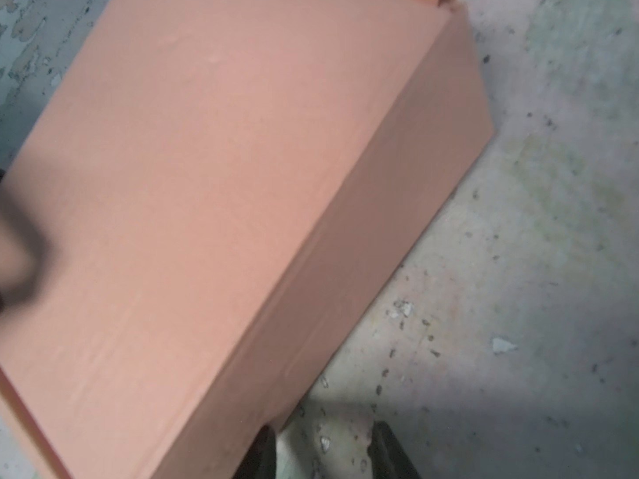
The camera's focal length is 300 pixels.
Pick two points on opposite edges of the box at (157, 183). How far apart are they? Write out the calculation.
True size ≈ 12.5 cm
Opposite edges: (48, 104), (353, 325)
Size in pixels = √((353 − 48)² + (325 − 104)²) = 377 px
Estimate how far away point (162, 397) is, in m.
0.072
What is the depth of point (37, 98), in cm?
16.5
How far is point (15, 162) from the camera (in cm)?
10.2
